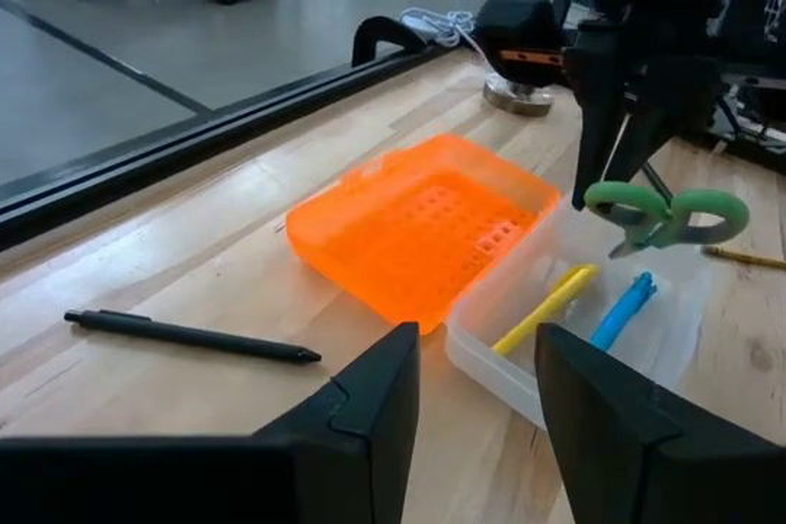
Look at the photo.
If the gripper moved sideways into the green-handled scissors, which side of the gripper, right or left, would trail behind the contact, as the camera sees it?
left

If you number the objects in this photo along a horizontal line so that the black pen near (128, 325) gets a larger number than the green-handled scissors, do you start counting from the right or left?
right

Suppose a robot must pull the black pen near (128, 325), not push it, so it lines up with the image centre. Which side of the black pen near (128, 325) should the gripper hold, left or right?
right

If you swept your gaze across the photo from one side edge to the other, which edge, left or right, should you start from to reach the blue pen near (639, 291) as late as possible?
left

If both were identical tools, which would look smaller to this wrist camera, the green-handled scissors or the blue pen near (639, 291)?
the blue pen

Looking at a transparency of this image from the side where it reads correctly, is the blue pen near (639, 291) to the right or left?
right

